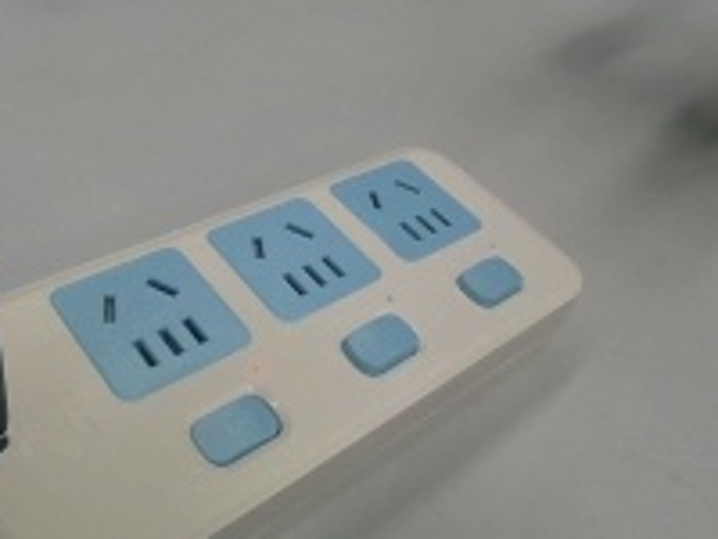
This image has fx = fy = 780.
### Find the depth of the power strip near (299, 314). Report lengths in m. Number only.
0.186

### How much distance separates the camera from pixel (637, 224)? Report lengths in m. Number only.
0.301

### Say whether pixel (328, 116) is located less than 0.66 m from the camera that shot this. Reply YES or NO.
YES

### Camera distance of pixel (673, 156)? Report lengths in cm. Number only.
34.4

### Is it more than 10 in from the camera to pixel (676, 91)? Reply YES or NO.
YES

